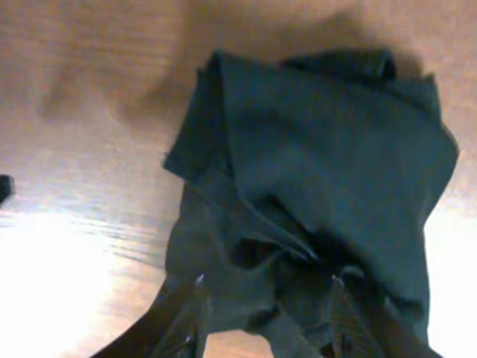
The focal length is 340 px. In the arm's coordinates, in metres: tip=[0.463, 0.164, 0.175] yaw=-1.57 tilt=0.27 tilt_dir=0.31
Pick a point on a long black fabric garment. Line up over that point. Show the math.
Long black fabric garment: pixel (312, 156)
Spot straight below the gripper: (288, 181)
Error right in the picture ≈ 0.017 m
Error up in the picture ≈ 0.018 m
Picture right, in the arm's axes = (cos(yaw), sin(yaw)) = (cos(-1.57), sin(-1.57)) = (0.001, -1.000)
Picture up, in the arm's axes = (-sin(yaw), cos(yaw)) = (1.000, 0.001)
Move = error right · picture right + error up · picture up = 0.017 · (0.001, -1.000) + 0.018 · (1.000, 0.001) = (0.018, -0.017) m
New position = tip + move = (0.463, 0.164) + (0.018, -0.017) = (0.481, 0.147) m
Length of the move = √(0.018² + (-0.017)²) = 0.025 m
Lined up already (within 0.02 m)? 0.025 ≥ 0.02, so no
